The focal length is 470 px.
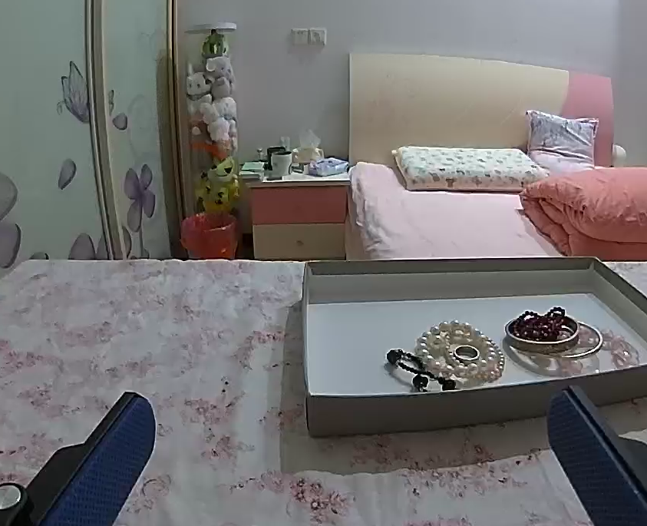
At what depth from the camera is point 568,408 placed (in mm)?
95

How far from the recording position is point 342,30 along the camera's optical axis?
7.037 feet

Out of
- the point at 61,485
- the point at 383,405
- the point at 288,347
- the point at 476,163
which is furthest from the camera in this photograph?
the point at 476,163

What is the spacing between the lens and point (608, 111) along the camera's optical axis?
2198 millimetres

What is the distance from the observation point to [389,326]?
1.367 feet

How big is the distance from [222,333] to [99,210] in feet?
4.400

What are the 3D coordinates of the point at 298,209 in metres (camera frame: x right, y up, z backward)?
(-0.111, 0.242, -2.128)

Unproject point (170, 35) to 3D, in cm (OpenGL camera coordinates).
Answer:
(-77.2, 112.0, -207.6)

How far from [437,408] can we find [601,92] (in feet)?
8.530

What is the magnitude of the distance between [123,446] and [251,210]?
218.8 cm

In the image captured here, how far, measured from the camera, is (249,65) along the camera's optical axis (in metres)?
2.202

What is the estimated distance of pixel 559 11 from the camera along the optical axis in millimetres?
2076

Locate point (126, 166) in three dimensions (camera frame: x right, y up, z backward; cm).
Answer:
(-77.3, 37.3, -171.1)

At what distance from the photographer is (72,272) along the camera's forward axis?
0.528m

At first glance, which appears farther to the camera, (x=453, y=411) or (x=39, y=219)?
(x=39, y=219)

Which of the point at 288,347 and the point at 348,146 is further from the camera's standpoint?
the point at 348,146

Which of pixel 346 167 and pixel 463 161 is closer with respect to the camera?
pixel 463 161

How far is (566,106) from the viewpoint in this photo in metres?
2.198

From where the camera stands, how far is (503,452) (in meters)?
0.270

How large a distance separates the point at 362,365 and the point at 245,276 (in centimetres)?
20.3

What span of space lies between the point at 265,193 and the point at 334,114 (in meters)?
0.571

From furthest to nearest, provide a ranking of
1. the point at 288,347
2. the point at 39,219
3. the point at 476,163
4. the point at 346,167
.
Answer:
the point at 346,167
the point at 476,163
the point at 39,219
the point at 288,347

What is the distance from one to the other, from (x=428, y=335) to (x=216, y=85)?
196.8 centimetres
